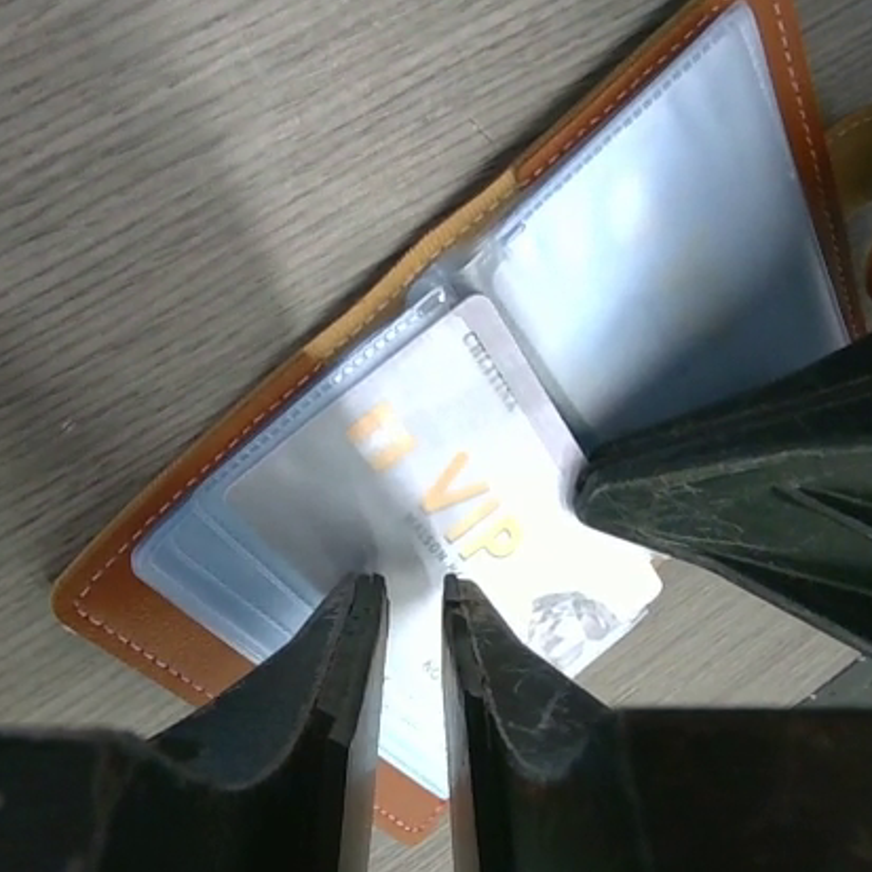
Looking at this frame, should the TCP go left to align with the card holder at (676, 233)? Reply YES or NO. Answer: NO.
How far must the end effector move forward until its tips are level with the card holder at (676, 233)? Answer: Estimated 1.8 in.
